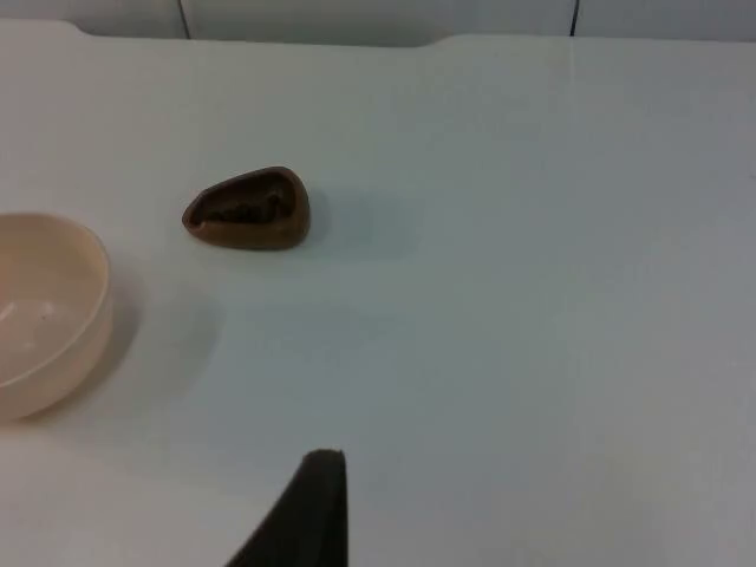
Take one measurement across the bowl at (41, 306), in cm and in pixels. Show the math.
Actual span ≈ 12.3 cm
Edges: (57, 216), (57, 402)
Span in pixels = 402 - 216 = 186 px
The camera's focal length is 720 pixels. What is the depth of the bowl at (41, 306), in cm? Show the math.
Depth = focal length × actual span / span in pixels = 720 × 12.3 / 186 = 47.6 cm
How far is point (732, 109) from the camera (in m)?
0.629
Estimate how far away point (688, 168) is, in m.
0.581
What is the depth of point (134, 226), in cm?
56.3
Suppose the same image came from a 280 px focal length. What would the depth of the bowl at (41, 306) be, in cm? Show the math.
Depth = focal length × actual span / span in pixels = 280 × 12.3 / 186 = 18.5 cm
